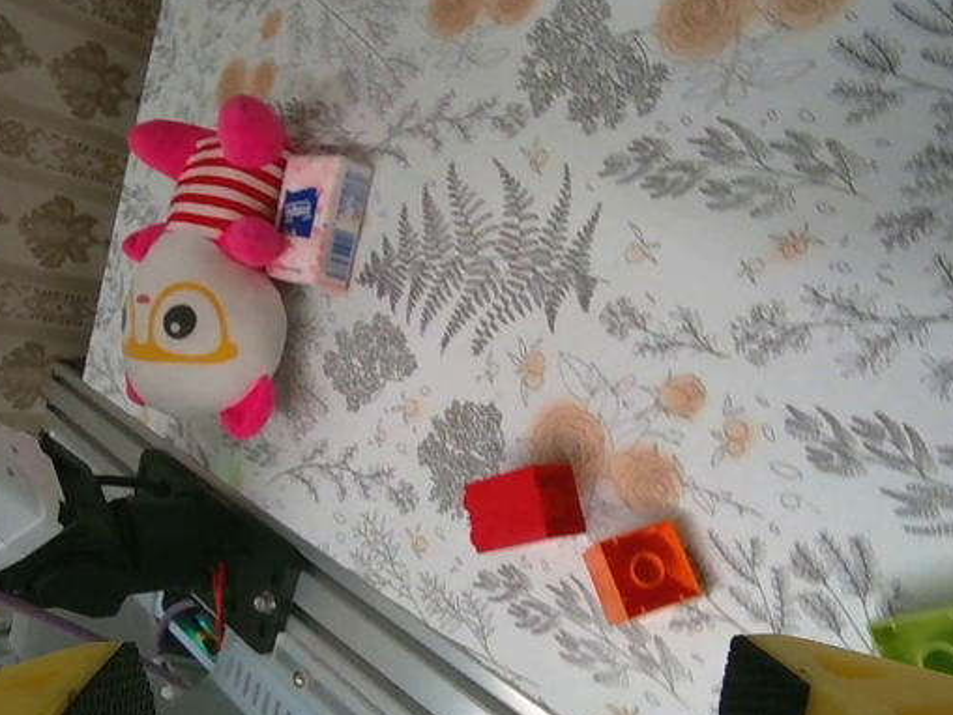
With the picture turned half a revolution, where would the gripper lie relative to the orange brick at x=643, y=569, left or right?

Right

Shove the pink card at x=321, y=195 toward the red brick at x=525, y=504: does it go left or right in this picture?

Right

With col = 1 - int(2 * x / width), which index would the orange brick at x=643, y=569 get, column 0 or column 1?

Column 0

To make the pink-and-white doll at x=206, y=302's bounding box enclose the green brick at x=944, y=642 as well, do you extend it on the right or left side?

Right

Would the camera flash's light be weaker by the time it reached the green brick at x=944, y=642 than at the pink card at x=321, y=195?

No

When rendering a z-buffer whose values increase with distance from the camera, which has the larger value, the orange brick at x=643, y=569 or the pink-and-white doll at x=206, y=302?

The pink-and-white doll

